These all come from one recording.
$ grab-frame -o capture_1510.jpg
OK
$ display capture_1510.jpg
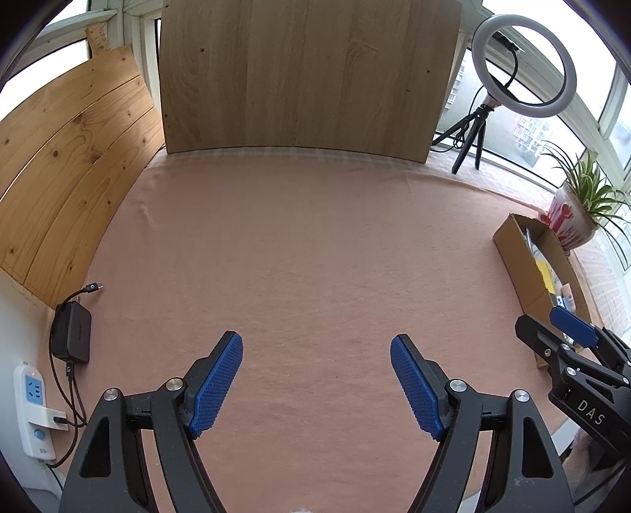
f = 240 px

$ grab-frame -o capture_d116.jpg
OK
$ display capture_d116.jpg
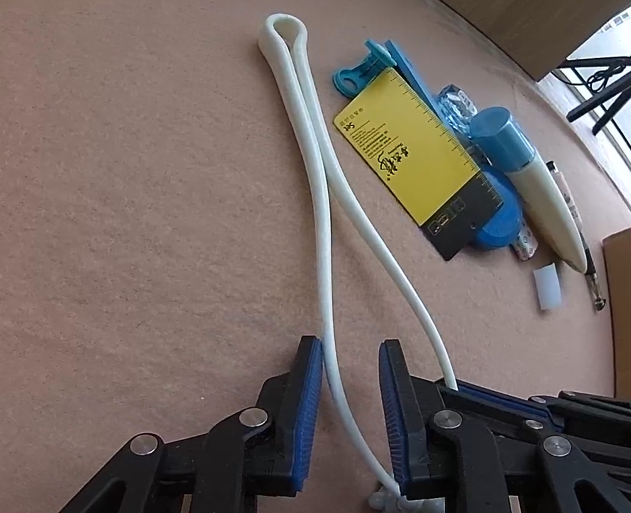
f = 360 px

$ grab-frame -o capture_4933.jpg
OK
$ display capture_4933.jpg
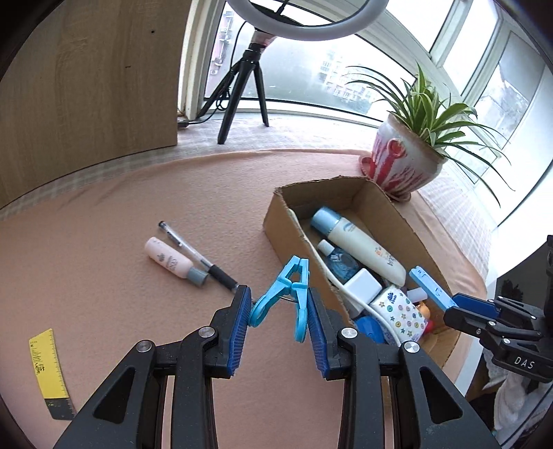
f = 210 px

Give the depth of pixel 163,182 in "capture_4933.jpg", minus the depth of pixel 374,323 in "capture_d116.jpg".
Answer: 11.1 centimeters
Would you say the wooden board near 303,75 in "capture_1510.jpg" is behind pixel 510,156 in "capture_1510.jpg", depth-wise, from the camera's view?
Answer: no
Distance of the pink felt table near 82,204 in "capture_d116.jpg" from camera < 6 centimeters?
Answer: no
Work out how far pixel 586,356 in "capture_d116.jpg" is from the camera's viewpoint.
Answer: approx. 22.9 centimeters
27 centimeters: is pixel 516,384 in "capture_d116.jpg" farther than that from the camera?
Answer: no
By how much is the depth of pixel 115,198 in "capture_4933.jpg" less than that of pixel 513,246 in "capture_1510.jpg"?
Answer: 8.4 centimeters
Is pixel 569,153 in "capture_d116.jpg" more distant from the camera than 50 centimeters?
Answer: no
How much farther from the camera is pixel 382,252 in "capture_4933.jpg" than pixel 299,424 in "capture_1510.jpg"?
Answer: 5.2 centimeters
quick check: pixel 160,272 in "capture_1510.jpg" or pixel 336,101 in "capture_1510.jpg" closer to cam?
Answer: pixel 160,272 in "capture_1510.jpg"
